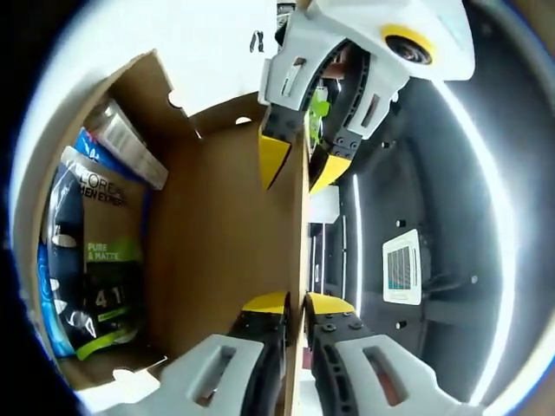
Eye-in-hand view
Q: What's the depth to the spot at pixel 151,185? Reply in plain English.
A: It's roughly 6.6 inches from the lens.
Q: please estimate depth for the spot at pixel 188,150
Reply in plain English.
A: The depth is 8.0 inches.
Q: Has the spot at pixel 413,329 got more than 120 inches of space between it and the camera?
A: no
